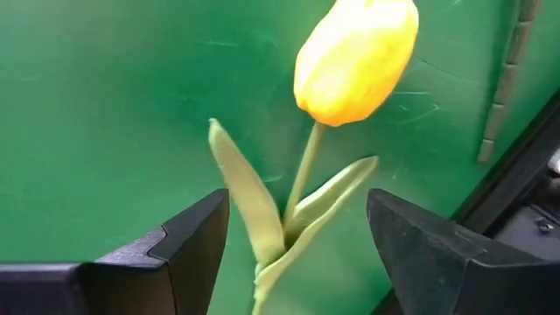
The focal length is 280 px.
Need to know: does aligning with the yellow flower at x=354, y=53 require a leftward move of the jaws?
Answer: no
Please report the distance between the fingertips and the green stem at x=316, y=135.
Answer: 0.038 metres
